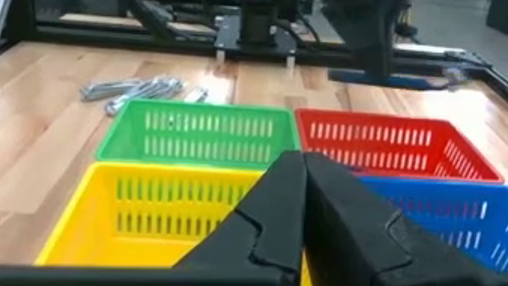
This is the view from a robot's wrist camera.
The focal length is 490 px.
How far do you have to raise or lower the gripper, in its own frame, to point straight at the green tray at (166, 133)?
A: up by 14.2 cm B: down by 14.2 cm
B
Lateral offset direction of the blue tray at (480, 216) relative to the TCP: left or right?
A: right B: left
A
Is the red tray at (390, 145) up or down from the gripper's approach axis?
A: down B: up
A
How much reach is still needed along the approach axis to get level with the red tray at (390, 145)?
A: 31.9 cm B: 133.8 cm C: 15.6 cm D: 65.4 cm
A
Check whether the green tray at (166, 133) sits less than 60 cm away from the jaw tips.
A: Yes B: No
A
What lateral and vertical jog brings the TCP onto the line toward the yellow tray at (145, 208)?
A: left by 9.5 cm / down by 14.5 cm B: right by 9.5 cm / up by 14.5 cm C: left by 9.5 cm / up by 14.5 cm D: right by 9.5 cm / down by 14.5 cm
A
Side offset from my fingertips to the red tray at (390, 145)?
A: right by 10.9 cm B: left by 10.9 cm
A
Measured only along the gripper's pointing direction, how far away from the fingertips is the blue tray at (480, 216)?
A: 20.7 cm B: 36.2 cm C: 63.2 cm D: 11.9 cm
A
